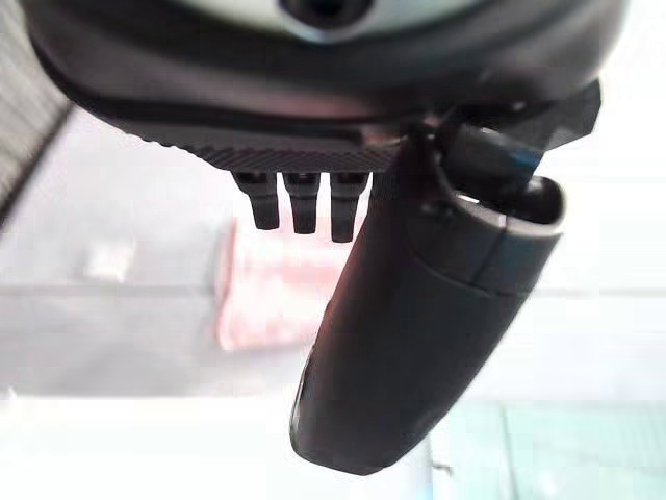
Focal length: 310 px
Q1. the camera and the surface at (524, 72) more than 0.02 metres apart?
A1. yes

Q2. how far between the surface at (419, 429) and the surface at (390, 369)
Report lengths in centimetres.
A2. I'd say 3 centimetres.

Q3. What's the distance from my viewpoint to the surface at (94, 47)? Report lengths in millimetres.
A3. Somewhere near 42 millimetres.

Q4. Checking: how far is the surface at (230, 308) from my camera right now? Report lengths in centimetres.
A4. The camera is 58 centimetres from the surface at (230, 308).

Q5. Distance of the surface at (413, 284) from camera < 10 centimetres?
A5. yes

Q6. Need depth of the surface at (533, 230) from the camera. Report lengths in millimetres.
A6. Roughly 52 millimetres.

